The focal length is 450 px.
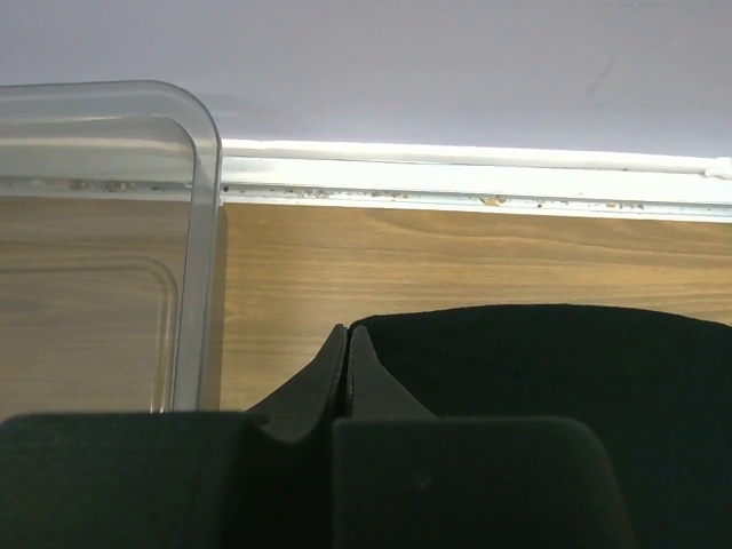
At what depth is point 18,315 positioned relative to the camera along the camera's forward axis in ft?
0.919

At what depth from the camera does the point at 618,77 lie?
0.727 ft

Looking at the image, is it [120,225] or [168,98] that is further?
[120,225]

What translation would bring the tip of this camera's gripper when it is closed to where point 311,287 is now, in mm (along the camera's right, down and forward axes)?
(-30, -12, 125)

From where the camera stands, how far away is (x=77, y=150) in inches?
12.37

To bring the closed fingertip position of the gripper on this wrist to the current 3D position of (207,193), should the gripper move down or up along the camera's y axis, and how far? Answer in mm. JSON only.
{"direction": "up", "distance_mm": 55}

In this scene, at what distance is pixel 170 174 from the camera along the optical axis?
30.3 cm

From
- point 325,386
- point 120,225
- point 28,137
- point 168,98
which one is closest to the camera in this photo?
point 325,386

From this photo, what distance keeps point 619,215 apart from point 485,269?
0.092 meters

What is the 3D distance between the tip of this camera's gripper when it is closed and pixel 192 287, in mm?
82

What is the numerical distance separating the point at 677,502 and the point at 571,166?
0.199 meters

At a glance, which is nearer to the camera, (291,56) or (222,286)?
(291,56)

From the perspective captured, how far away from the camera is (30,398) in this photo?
0.877 feet

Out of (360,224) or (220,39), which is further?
(360,224)

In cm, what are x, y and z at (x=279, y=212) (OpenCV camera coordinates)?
(-5.8, -4.4, 28.8)

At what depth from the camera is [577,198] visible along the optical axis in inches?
11.29

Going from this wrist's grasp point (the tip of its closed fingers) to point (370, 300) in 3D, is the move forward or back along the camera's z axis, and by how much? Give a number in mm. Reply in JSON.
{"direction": "forward", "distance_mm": 121}

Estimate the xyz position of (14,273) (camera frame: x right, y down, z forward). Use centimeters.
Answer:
(-23.0, -0.5, 28.7)

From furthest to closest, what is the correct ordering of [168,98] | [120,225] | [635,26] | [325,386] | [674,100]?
[120,225] → [674,100] → [168,98] → [635,26] → [325,386]

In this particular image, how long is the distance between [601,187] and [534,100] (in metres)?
0.082

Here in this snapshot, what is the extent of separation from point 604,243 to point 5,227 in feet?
1.268

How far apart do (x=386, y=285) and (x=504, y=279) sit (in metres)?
0.072

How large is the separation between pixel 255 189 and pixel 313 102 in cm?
7.5

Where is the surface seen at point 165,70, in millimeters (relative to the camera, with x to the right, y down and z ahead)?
(-112, -115, 243)

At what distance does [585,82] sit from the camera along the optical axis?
8.93 inches

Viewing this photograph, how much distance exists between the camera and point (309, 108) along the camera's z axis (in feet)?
0.876

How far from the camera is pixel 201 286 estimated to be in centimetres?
19.0
